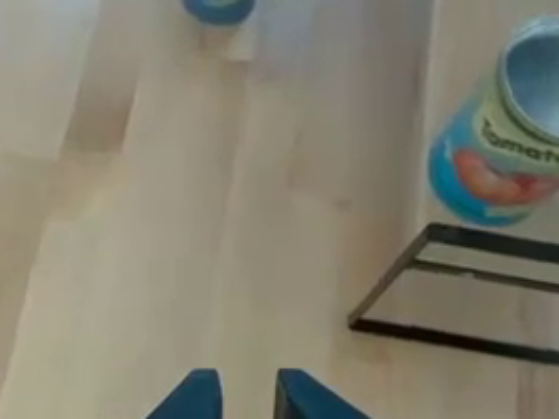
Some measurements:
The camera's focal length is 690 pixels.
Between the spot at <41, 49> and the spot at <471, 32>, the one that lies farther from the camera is the spot at <41, 49>.
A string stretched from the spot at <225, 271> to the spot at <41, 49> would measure 257mm.
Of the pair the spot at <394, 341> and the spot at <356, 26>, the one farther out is the spot at <356, 26>.
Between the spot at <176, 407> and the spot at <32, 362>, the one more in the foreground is the spot at <176, 407>.
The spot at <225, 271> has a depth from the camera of 534mm.
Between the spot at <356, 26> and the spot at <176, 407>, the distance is 597mm.
